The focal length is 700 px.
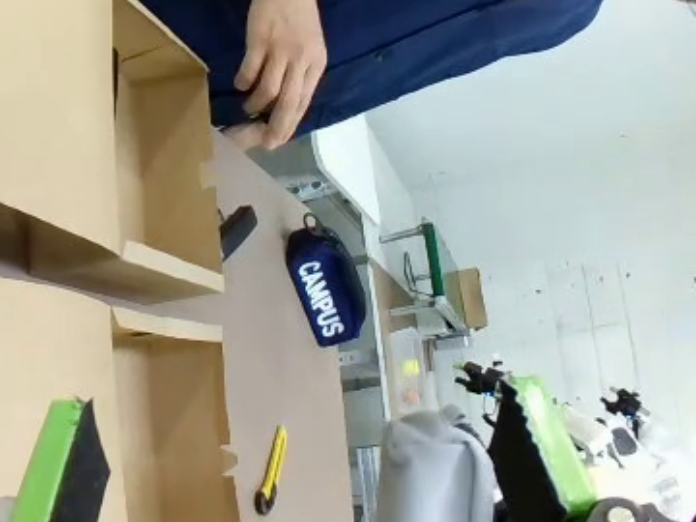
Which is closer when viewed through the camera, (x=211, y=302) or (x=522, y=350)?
(x=211, y=302)

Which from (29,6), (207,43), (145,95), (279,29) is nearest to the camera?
(29,6)

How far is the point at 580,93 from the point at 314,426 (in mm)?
2820

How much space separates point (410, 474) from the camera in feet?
1.852

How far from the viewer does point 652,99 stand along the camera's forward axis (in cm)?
338.2

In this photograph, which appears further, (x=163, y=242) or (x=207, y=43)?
(x=207, y=43)

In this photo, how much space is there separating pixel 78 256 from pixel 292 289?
0.634 metres

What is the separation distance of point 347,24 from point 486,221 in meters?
3.081

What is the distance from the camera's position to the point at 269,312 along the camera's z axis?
998 millimetres

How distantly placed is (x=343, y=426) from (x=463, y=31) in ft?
2.419

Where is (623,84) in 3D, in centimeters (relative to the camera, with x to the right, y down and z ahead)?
(140.9, -86.9, 329.5)

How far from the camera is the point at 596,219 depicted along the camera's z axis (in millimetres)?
3608

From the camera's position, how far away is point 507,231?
3.725m

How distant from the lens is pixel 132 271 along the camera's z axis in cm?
52.7

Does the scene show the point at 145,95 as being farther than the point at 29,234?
Yes

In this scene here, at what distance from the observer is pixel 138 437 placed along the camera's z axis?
0.607 metres

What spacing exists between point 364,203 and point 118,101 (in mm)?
1261

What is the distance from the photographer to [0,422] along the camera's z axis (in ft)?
0.997

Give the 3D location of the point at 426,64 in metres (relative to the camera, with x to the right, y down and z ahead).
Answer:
(0.100, -0.242, 0.846)

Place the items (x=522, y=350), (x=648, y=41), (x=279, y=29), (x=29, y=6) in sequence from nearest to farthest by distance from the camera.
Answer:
(x=29, y=6), (x=279, y=29), (x=648, y=41), (x=522, y=350)

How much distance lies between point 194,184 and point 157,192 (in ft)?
0.136

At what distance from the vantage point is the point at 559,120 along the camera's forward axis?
3.574m

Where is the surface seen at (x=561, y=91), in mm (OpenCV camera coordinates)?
(1093, -837, 3374)
